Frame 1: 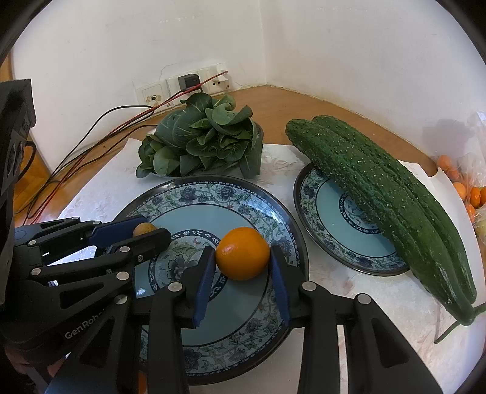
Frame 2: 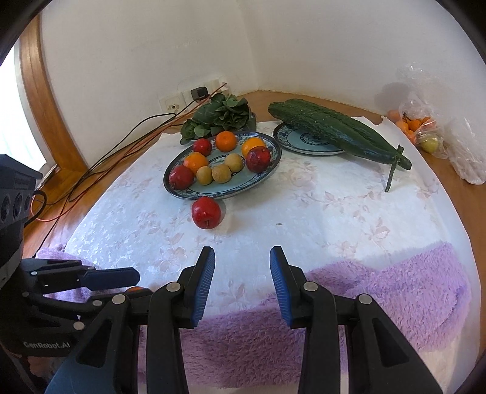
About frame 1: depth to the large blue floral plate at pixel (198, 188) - 179 millimetres
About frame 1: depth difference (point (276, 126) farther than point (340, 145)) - 158 millimetres
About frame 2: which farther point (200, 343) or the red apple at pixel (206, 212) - The red apple at pixel (206, 212)
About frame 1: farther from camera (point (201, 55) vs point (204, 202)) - Point (201, 55)
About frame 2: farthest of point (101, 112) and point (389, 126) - Point (101, 112)
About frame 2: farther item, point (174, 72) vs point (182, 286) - Point (174, 72)
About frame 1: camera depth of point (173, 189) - 178 millimetres
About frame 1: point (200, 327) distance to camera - 100 millimetres
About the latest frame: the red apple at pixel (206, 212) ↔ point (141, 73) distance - 595 millimetres
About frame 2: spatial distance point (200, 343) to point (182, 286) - 50 millimetres
